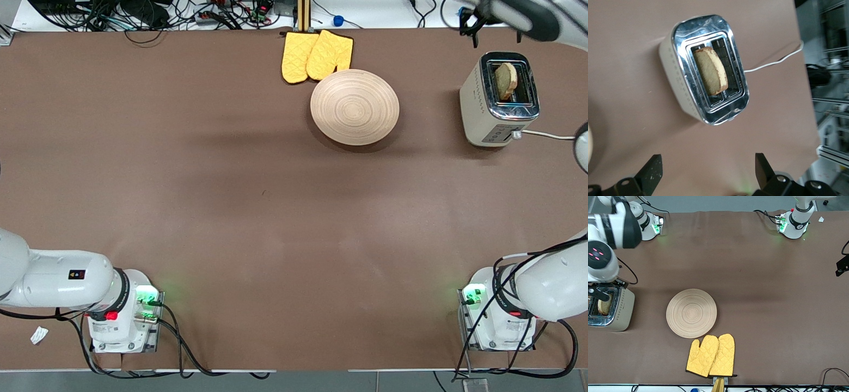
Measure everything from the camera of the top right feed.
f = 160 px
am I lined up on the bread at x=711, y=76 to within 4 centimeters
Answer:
no
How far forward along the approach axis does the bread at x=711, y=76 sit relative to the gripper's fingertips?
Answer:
about 186 millimeters
